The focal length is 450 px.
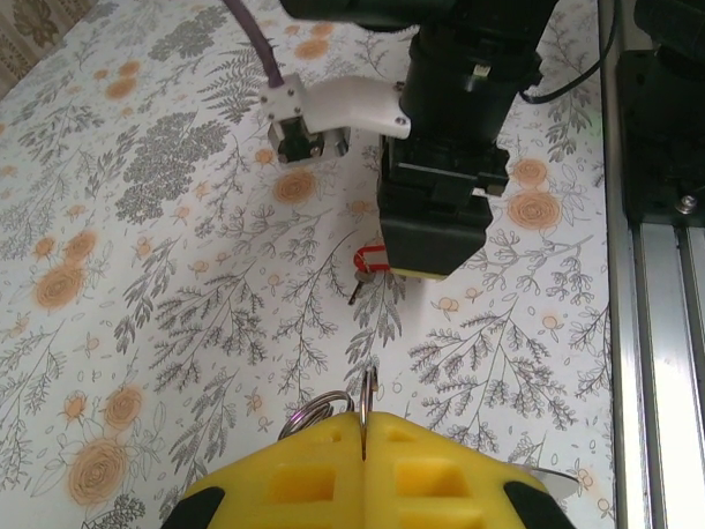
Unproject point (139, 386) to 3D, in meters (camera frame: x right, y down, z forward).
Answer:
(-0.153, 0.087, 0.320)

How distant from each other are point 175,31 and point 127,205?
1.019ft

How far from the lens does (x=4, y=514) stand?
28.6cm

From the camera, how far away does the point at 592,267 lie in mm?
314

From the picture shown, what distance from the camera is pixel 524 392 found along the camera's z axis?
0.902 feet

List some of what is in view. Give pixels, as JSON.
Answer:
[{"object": "keyring", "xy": [370, 386]}]

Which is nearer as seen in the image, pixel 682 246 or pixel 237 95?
pixel 682 246

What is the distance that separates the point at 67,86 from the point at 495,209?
0.55 metres

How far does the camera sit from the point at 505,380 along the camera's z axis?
0.28 metres

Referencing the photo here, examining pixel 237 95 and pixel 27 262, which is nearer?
pixel 27 262

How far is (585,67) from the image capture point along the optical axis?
1.412ft

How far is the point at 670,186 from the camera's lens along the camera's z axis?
12.92 inches

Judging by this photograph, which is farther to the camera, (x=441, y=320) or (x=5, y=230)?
(x=5, y=230)

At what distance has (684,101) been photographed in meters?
0.32

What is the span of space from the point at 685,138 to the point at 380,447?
15.07 inches

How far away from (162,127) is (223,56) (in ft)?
0.43

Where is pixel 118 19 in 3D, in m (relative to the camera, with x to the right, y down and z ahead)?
(-0.342, -0.357, 0.654)

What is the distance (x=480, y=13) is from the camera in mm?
179
